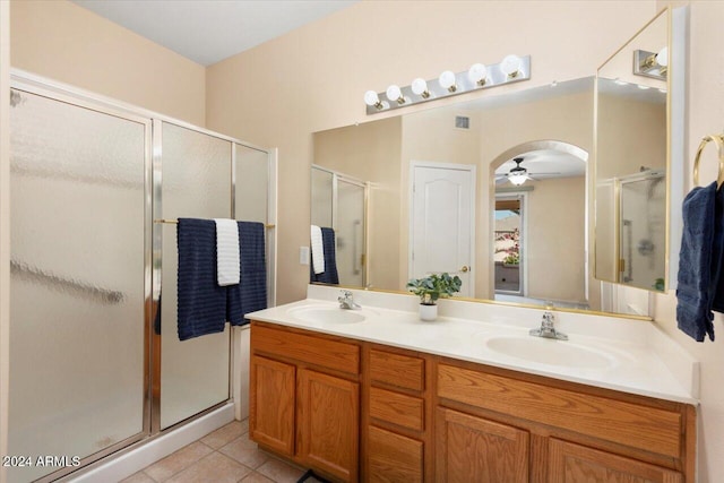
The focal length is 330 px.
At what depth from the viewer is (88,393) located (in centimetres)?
166

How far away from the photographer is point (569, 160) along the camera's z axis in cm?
150

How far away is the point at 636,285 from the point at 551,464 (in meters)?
0.66

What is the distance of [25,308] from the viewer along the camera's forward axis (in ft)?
4.71

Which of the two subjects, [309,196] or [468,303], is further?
[309,196]

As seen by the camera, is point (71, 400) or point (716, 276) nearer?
point (716, 276)

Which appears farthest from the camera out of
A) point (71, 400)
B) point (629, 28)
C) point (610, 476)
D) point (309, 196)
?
point (309, 196)

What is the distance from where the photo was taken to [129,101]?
2346mm

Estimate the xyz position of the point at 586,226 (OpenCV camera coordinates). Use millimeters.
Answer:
(1007, -66, 1464)

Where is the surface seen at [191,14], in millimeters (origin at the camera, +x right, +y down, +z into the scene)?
(-1124, -1501, 2154)

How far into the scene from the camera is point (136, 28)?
2311 millimetres

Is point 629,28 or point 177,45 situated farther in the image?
point 177,45

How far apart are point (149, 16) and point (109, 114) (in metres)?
1.01

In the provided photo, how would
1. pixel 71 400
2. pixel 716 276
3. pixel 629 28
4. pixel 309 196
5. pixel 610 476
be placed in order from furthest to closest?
1. pixel 309 196
2. pixel 71 400
3. pixel 629 28
4. pixel 610 476
5. pixel 716 276

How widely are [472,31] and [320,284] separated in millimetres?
1705

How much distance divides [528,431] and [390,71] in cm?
189

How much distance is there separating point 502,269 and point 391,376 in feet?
2.54

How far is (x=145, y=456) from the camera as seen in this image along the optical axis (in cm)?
177

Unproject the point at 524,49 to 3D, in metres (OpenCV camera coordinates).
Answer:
(0.78, -0.93, 1.57)

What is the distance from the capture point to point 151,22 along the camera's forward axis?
2.23m

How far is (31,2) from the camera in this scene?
6.21 ft

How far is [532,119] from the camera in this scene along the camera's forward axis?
5.14 feet

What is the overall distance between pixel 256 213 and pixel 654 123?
2171 millimetres
